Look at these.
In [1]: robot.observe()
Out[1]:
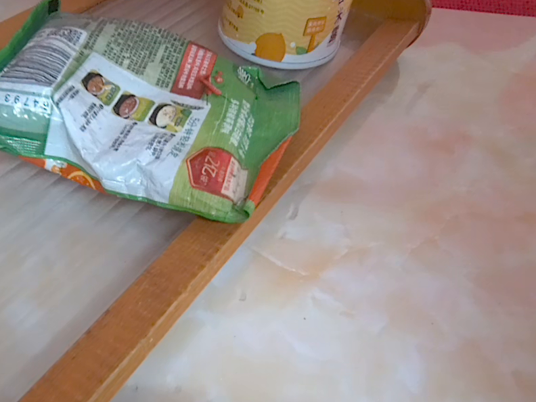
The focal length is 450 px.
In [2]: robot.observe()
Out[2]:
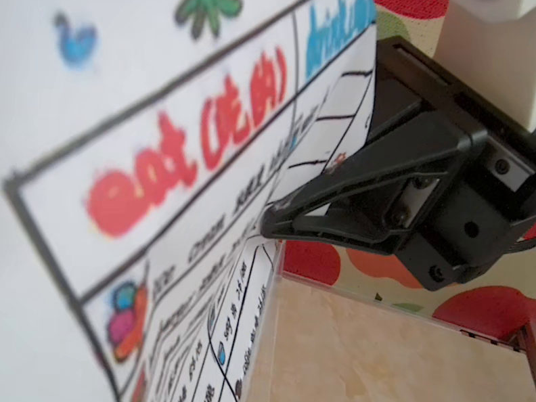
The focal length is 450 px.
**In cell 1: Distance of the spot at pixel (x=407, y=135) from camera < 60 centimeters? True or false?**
true

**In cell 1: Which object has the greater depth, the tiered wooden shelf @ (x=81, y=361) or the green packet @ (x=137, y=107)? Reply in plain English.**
When the tiered wooden shelf @ (x=81, y=361) and the green packet @ (x=137, y=107) are compared by camera distance, the farther is the green packet.

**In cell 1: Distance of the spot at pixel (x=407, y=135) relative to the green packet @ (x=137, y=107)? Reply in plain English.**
The distance from the green packet @ (x=137, y=107) to the spot at pixel (x=407, y=135) is 16.2 centimeters.

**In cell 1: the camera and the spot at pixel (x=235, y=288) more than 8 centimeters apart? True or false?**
true

